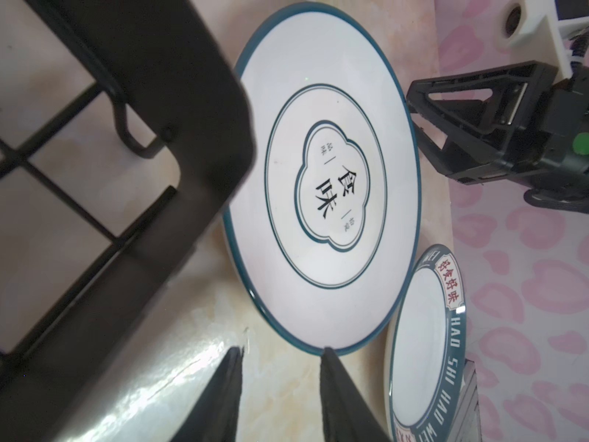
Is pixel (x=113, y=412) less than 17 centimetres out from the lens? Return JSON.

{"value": true}

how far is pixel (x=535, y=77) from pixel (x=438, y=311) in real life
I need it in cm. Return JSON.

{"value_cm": 24.3}

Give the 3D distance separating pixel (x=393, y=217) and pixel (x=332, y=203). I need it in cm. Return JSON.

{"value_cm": 7.6}

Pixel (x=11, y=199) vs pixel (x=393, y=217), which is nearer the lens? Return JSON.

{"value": "pixel (x=11, y=199)"}

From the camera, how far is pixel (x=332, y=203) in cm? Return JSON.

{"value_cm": 17.9}

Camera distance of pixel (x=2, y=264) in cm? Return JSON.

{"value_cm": 7.0}

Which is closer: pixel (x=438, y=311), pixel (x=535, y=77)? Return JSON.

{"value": "pixel (x=535, y=77)"}

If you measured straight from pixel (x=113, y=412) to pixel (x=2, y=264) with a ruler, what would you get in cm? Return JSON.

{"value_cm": 6.6}

